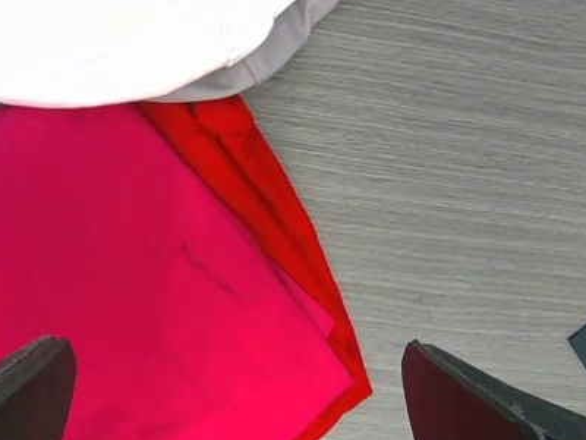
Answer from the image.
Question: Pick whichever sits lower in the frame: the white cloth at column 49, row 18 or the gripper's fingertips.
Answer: the gripper's fingertips

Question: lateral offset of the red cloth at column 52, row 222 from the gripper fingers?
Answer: left 9.1 centimetres

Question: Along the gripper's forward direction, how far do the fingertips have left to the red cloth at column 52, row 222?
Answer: 11.9 centimetres

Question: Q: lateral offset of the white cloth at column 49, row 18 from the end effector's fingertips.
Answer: left 8.8 centimetres

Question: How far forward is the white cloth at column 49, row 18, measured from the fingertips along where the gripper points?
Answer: 18.3 centimetres

